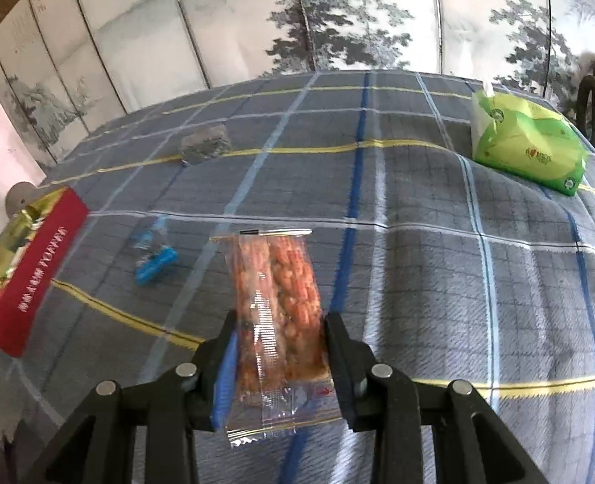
**Question:** Are the camera and point <265, 321> more than 6 inches apart? Answer yes or no.
**Answer:** no

**Question:** Estimate the camera's range to the blue-wrapped candy. Answer in inches. Round it.
**Answer:** 8

**Question:** Along the viewing direction, how far away is point <392, 94>? Answer in inches. Round it.
**Answer:** 14

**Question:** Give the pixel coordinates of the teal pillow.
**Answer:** not found

